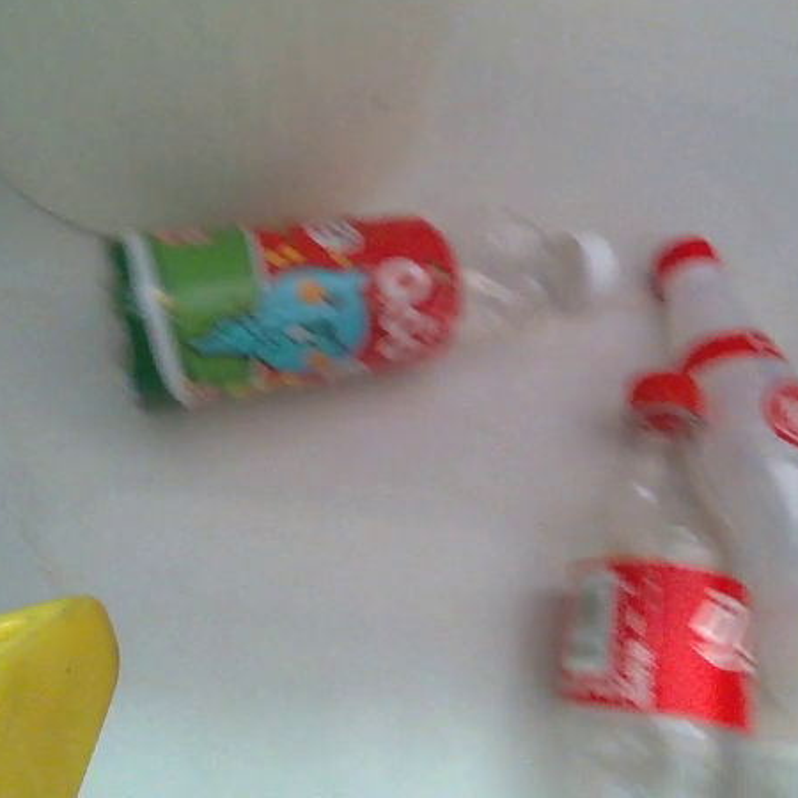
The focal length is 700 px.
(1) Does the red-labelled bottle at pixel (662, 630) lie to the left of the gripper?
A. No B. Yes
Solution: A. No
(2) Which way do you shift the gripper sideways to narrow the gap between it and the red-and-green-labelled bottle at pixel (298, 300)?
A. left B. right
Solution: A. left
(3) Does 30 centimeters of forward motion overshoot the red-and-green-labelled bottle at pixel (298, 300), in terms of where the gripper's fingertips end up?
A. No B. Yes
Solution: B. Yes
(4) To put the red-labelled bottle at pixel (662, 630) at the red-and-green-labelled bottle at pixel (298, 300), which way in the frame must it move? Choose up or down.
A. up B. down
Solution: A. up
